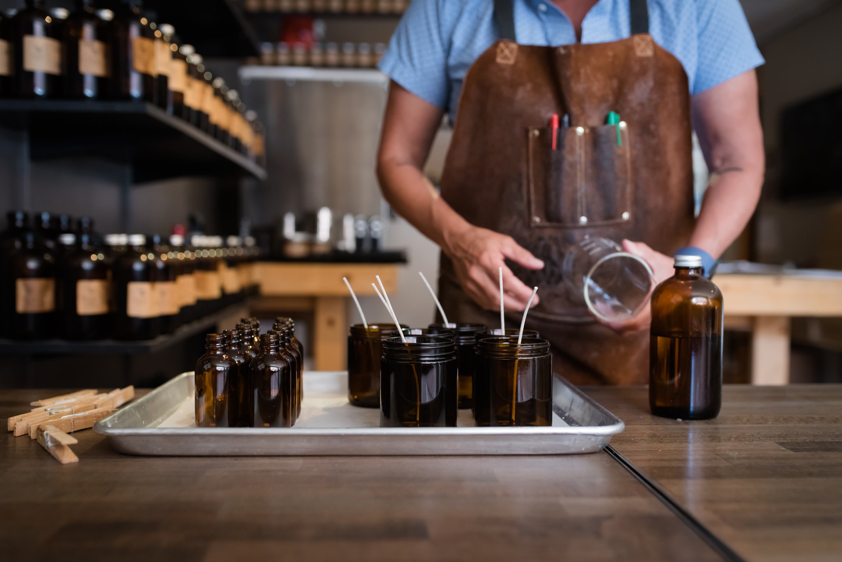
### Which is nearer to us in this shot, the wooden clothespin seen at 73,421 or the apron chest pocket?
The wooden clothespin

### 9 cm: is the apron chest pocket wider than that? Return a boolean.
True

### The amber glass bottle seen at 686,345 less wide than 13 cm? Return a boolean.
True

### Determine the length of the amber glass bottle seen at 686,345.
16.7 cm

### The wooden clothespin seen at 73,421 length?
8.2 cm

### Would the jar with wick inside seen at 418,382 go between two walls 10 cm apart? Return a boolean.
True

